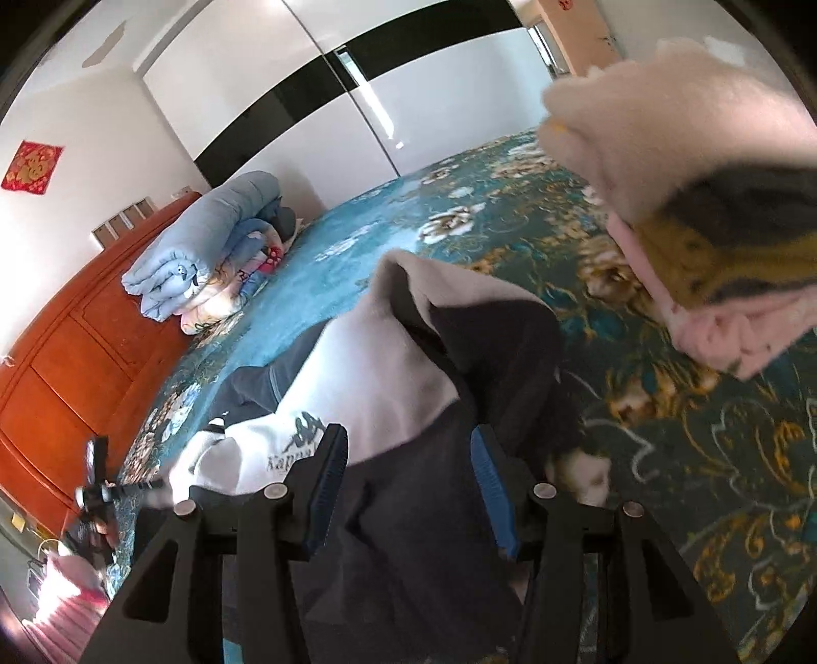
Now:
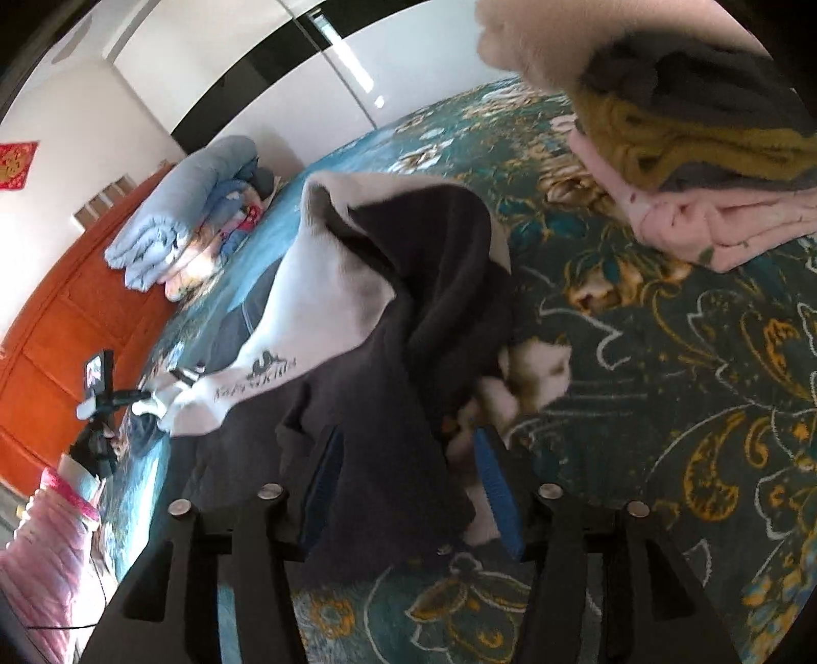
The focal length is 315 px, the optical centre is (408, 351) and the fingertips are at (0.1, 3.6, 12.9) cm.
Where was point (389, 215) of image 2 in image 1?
[468, 319]
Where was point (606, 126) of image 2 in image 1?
[664, 245]
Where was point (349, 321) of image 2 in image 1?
[405, 414]
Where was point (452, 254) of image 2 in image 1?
[521, 368]
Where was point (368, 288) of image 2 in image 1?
[429, 384]
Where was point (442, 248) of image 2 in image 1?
[511, 360]
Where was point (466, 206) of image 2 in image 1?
[543, 324]
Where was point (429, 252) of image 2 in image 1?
[498, 362]
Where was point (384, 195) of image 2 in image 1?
[469, 300]
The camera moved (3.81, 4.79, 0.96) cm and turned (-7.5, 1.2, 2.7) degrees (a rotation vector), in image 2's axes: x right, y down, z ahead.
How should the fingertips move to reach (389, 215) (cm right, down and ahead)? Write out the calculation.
In image 1: (468, 319)
Lens distortion: too large to triangulate
Estimated depth ~ 19.8 cm
Right of the camera ~ -1.3 cm
Down from the camera ~ -9.2 cm
From the fingertips = (right, down, depth) - fingertips = (-1.3, -9.2, 19.8) - (0.1, 3.6, 12.9) = (-1.4, -12.8, 6.9) cm
Would closing now pinch that exact spot? no
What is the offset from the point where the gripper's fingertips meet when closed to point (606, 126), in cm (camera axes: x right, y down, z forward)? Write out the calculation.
In image 1: (664, 245)
Lens distortion: too large to triangulate
Estimated depth ~ 13.6 cm
Right of the camera ~ 13.1 cm
Down from the camera ~ -14.9 cm
From the fingertips = (right, down, depth) - fingertips = (13.1, -14.9, 13.6) - (0.1, 3.6, 12.9) = (13.0, -18.5, 0.7) cm
Would closing now pinch that exact spot? no
